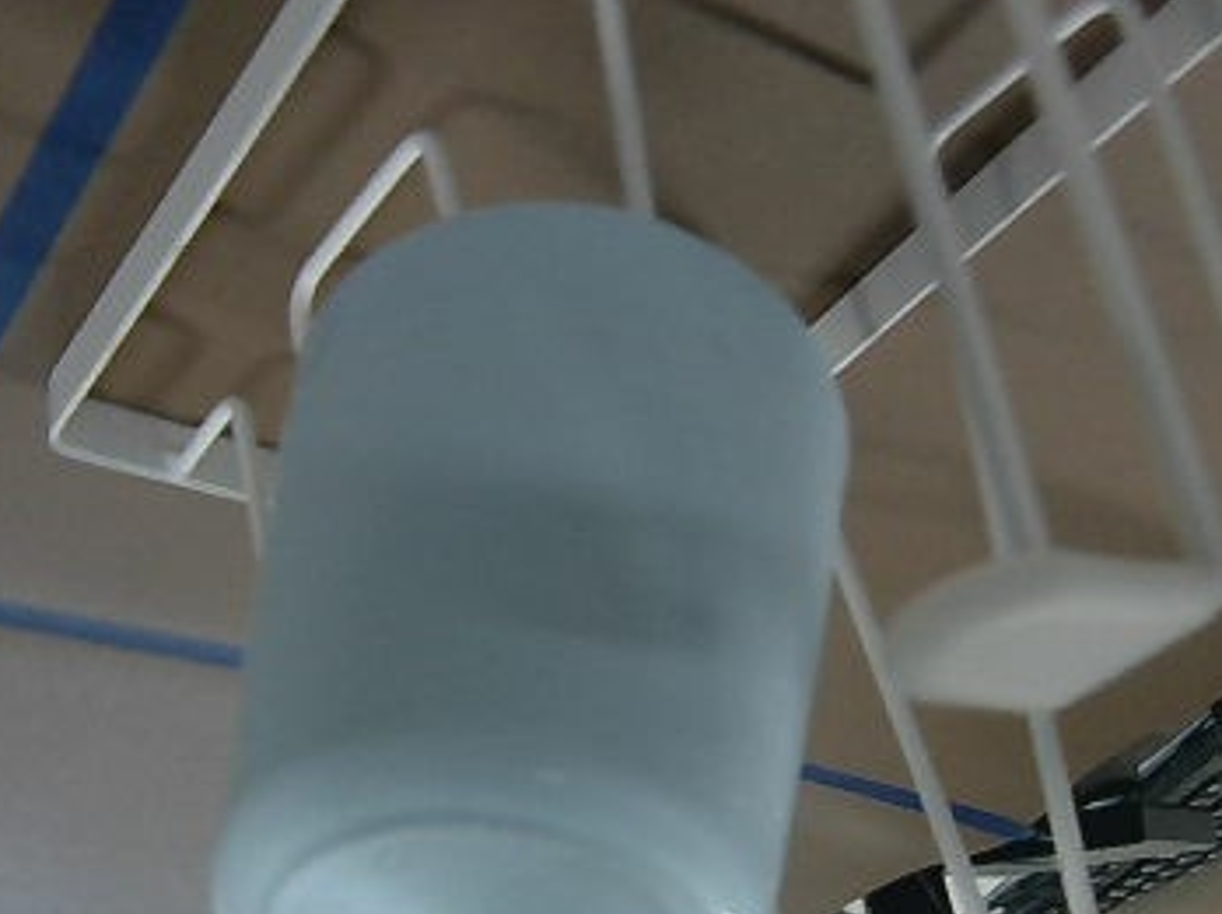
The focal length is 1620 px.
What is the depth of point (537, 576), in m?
0.156
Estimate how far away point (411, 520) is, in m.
0.162
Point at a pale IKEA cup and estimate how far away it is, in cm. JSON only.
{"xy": [547, 586], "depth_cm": 15.6}
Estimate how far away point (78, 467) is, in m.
0.336
